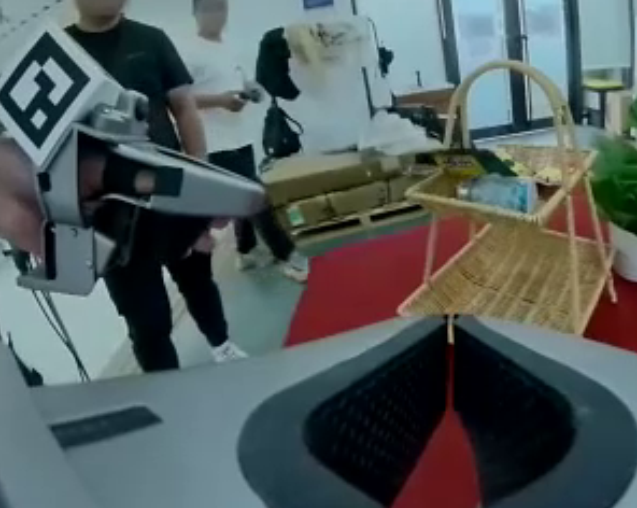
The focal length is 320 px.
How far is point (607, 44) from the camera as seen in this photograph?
2173 mm

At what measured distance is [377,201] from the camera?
221.0cm

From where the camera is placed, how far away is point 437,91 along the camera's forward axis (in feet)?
8.761

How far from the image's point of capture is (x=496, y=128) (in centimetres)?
306.9

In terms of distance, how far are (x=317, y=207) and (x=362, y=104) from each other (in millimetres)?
1272

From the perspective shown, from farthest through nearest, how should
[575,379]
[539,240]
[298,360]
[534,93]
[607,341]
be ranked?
[534,93] > [539,240] > [607,341] > [298,360] > [575,379]

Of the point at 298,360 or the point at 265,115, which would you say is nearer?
the point at 298,360

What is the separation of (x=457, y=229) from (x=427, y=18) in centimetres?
308.6

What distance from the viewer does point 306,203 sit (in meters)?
2.233

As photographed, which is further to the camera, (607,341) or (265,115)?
(265,115)

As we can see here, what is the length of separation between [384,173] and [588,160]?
6.112ft

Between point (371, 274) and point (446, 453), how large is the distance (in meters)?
0.348

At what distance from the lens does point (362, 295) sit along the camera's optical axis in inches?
22.71

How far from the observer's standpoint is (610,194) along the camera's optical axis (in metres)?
0.315

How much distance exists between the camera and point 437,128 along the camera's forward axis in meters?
2.295

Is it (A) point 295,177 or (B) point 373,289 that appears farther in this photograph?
(A) point 295,177

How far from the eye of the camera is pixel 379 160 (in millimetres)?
2037

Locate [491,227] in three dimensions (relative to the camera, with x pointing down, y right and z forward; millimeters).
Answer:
(-35, 286, 502)

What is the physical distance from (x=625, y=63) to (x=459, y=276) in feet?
14.290

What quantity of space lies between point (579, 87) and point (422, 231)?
3.703 meters

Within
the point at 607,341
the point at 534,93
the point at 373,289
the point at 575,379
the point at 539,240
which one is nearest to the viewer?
the point at 575,379

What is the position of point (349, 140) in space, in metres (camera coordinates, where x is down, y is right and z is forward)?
(-1.047, 0.253, 3.002)

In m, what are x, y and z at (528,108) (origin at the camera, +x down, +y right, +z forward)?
(-1.573, 2.274, 2.855)
